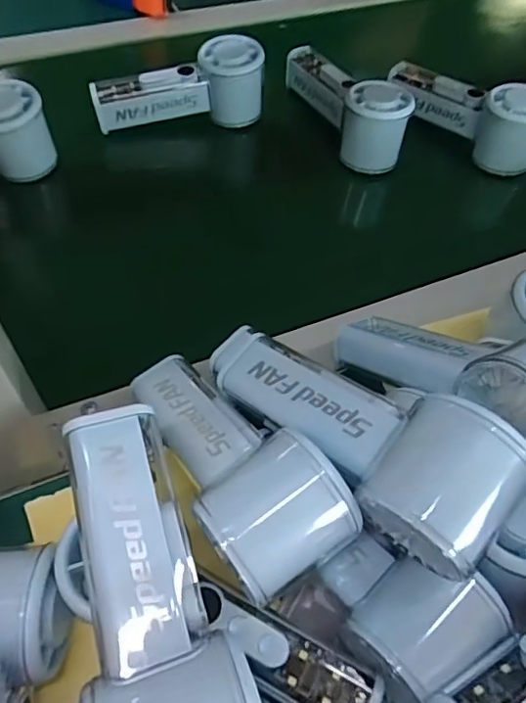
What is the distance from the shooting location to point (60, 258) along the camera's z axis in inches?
21.01

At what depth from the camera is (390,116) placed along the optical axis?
462 millimetres

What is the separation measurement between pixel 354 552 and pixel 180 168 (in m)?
0.419

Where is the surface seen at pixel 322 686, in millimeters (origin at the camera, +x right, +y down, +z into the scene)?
(25, 143, 238)

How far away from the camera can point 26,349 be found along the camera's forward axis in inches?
21.11

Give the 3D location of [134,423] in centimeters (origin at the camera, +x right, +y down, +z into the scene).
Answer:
(-5.5, 3.1, 23.9)

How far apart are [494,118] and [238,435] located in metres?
0.394

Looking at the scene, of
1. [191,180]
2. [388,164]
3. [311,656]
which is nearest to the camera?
[311,656]

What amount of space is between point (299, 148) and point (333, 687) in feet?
1.551

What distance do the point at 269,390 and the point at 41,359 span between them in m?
0.345

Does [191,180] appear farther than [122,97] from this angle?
Yes

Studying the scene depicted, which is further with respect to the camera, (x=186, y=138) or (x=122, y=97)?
(x=186, y=138)

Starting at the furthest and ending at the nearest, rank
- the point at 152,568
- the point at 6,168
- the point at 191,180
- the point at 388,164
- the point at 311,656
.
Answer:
the point at 191,180, the point at 388,164, the point at 6,168, the point at 311,656, the point at 152,568

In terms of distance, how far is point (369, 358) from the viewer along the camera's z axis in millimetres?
339

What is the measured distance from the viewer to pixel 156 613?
0.207 m

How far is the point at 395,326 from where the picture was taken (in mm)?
345

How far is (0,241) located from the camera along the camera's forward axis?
1.639 ft

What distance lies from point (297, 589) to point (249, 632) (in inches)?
2.22

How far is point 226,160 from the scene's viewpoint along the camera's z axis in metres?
0.558

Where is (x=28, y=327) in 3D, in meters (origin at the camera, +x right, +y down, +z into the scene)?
(-0.225, -0.023, 0.536)

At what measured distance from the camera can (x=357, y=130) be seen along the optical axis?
0.479 m

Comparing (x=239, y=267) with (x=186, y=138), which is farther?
(x=239, y=267)

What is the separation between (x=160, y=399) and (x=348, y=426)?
0.111 metres
